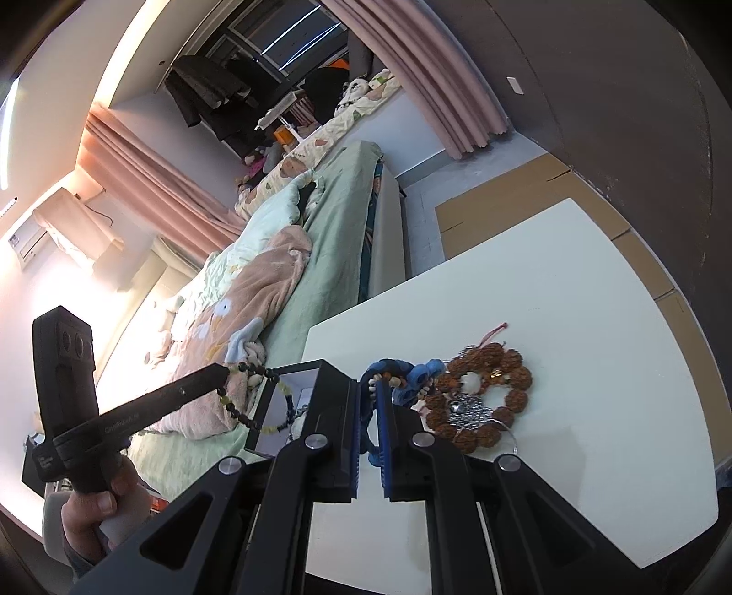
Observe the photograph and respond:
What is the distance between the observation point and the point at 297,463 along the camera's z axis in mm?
70

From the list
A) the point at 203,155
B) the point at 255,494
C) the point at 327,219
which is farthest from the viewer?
the point at 203,155

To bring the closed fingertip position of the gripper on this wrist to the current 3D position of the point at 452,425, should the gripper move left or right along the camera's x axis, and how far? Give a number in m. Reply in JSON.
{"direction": "right", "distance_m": 0.069}

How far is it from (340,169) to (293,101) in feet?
2.788

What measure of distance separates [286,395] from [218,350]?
0.255 metres

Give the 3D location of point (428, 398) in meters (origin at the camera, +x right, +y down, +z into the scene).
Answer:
(0.053, 0.072, 0.229)

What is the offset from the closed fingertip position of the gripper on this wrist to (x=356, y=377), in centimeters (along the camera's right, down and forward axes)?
(-1.3, 4.1, 20.9)

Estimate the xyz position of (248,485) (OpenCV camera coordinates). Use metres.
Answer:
(-0.033, 0.048, 0.063)

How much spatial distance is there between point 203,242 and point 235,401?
212.4cm

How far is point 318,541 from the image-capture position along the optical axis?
21.7cm

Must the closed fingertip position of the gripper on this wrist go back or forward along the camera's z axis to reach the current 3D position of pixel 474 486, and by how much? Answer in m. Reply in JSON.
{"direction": "back", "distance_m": 0.068}

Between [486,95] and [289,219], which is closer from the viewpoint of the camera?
[289,219]

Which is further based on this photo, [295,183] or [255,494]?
[295,183]

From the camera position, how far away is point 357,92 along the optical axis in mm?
1368

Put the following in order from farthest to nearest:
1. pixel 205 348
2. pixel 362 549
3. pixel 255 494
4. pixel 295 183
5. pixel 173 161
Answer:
1. pixel 173 161
2. pixel 295 183
3. pixel 205 348
4. pixel 362 549
5. pixel 255 494

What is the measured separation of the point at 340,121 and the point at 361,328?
158.2 centimetres

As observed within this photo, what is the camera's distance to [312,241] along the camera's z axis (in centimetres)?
78.1

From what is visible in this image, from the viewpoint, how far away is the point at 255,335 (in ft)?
1.832

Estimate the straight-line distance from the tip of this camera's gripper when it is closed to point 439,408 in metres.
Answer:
0.117

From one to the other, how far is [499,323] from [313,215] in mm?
817

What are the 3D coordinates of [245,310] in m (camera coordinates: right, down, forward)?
(-0.272, -0.007, 0.597)

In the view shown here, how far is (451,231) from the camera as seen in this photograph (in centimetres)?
114.5

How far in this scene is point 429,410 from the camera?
0.243 metres

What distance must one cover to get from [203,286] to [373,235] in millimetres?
954

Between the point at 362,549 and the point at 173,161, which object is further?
the point at 173,161

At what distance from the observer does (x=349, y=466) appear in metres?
0.074

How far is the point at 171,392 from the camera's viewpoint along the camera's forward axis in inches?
6.00
